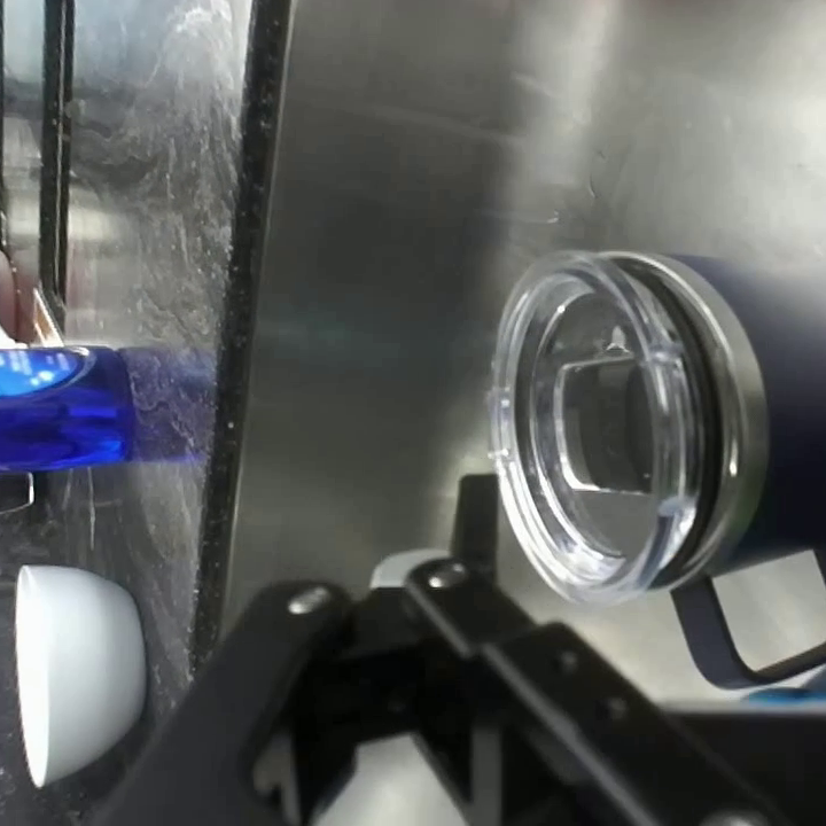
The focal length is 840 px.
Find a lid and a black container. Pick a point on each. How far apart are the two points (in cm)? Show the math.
Lid: pixel (598, 422), depth ≈ 21.4 cm
Black container: pixel (715, 386), depth ≈ 18.6 cm
Difference across the image ≈ 2.5 cm
Depth difference = 21.4 - 18.6 = 2.8 cm
Total distance = √(difference across the image² + depth difference²) = √(2.5² + 2.8²) = 3.8 cm
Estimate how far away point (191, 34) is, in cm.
35.5
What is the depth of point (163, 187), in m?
0.40
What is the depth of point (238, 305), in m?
0.34
